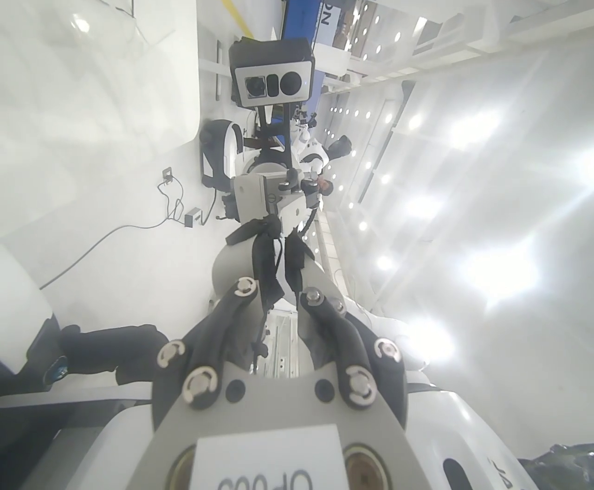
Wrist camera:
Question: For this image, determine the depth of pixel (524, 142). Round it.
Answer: approximately 3.3 meters

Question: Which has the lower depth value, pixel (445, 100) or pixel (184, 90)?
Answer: pixel (184, 90)

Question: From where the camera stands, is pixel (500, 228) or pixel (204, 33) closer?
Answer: pixel (204, 33)

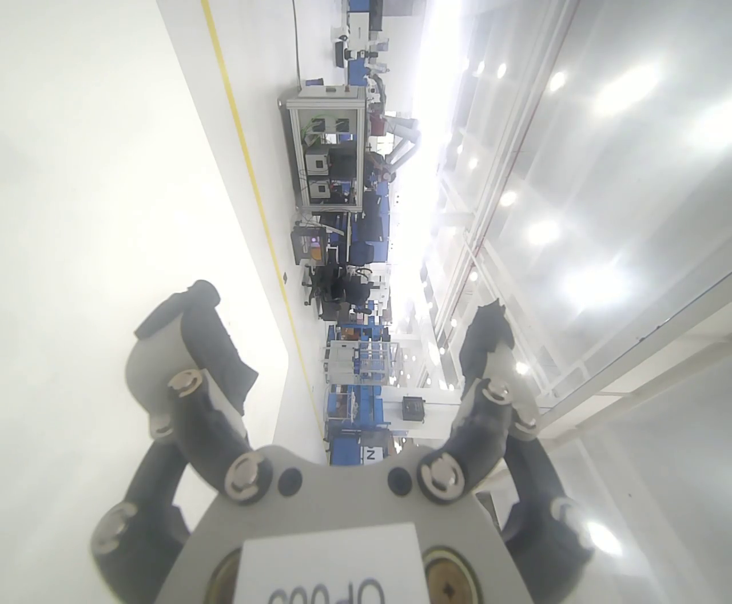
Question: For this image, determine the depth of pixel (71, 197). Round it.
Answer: approximately 0.2 meters

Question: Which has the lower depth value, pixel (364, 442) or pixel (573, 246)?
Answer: pixel (573, 246)

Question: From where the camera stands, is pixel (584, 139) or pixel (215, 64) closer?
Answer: pixel (215, 64)

